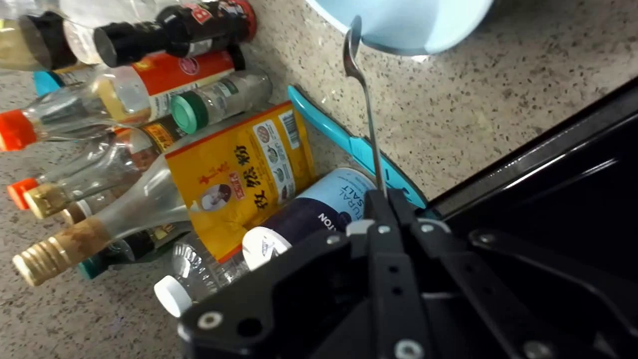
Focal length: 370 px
From where the camera sits, does pixel (395, 142) lie nearer than pixel (492, 15)? Answer: No
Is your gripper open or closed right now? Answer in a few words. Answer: Closed on a spoon
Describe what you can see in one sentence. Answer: A black gripper holds a metal spoon over a speckled countertop, with a light blue bowl at the top, a teal utensil nearby, and a crowd of seasoning bottles, a yellow packet and a salt canister on the left.
How far away from the viewer does the teal knife at (326, 125) sit (cm)? A rough figure will do. Spell it out. Answer: Forty centimetres
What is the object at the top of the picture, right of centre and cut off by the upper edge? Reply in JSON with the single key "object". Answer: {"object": "light blue bowl"}
Are the camera and the salt canister at (319, 204) less than 57 centimetres apart? Answer: Yes
need distance the salt canister at (319, 204) to the teal knife at (326, 125)
Report lengths in cm. A rough figure will do. Spell it out. Answer: Nine centimetres
